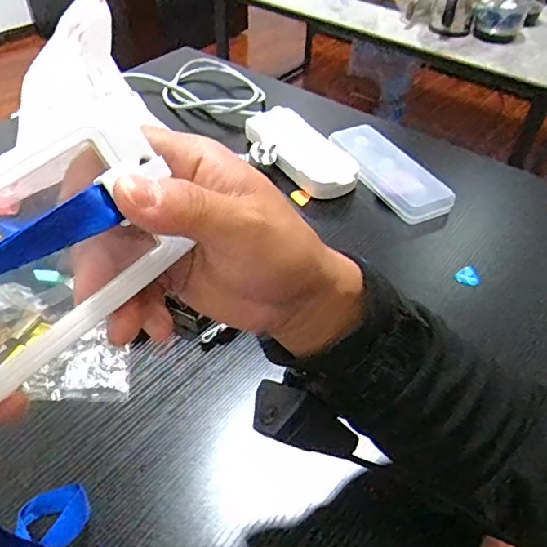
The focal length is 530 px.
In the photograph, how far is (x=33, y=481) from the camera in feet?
1.259

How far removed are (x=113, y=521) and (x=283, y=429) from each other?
17.6cm

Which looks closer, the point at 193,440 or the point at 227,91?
the point at 193,440

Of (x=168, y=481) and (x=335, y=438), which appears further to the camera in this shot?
(x=168, y=481)

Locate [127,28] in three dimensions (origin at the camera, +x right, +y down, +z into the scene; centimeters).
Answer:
(-60.0, -101.1, 217.3)

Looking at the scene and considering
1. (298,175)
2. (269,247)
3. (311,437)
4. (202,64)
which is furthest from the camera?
(202,64)

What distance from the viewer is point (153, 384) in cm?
46.3

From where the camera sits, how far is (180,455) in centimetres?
41.9

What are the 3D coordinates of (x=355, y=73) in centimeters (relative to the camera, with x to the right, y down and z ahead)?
(34.5, -83.9, 221.6)

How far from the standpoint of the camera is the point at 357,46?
2.106 meters

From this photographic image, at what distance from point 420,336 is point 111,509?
257 mm

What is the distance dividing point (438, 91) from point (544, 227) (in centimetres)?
159.0

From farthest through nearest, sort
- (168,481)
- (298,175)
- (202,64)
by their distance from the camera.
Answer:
(202,64)
(298,175)
(168,481)

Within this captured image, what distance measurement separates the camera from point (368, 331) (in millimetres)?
280

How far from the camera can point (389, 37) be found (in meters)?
1.718

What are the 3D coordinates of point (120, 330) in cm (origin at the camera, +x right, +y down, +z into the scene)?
(-6.4, 2.4, 22.0)

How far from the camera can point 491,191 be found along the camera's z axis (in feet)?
2.460

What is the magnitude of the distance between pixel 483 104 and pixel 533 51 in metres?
0.361

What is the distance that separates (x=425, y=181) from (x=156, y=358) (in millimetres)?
390

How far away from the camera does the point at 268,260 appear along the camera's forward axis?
0.220m

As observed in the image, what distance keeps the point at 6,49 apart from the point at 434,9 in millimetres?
1799

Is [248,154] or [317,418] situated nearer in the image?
[317,418]

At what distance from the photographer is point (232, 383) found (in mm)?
464
